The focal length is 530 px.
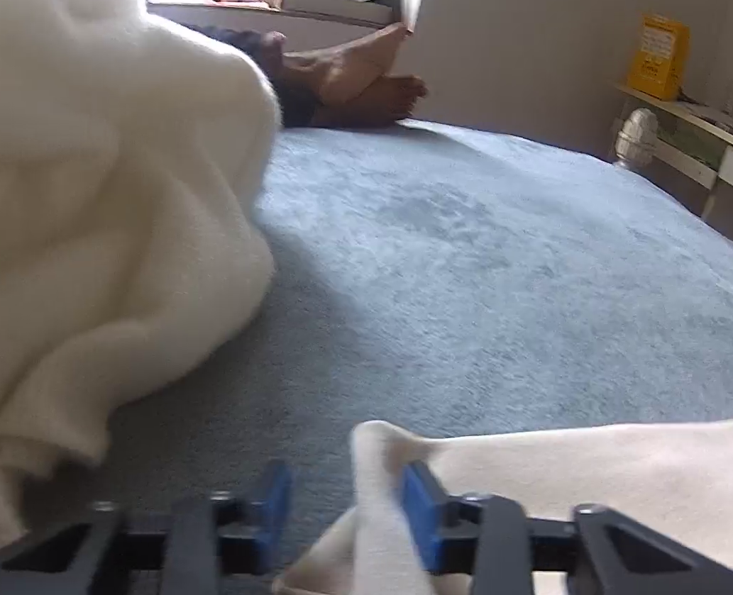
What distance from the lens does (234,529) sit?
9.6cm

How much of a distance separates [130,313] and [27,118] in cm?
9.2

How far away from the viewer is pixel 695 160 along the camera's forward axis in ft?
4.200

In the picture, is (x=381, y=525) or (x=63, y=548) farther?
(x=381, y=525)

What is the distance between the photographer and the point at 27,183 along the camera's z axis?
0.188 metres

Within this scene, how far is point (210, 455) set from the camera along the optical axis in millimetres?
191

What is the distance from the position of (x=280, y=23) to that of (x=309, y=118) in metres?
0.810

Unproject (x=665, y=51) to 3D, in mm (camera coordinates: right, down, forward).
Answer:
(927, -789, 1334)

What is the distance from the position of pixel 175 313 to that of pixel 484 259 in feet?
0.843

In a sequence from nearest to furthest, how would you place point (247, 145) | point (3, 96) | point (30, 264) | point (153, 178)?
point (3, 96), point (30, 264), point (153, 178), point (247, 145)

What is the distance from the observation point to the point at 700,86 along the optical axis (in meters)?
1.560

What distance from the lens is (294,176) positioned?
1.584 feet

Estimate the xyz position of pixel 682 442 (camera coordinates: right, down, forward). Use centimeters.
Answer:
(14.2, 6.1, 20.0)

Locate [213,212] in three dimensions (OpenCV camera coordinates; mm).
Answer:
(-77, -44, 260)

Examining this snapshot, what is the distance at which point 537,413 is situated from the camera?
0.255 meters

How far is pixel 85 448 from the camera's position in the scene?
162mm

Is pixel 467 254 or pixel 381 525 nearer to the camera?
pixel 381 525

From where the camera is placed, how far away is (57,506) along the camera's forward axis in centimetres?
15.2

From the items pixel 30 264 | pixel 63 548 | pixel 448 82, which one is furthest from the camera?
pixel 448 82

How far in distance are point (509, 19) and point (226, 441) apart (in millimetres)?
1561

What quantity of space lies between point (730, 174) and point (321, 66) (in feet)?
3.773

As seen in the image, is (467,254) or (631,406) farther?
(467,254)

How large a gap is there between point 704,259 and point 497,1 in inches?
44.50
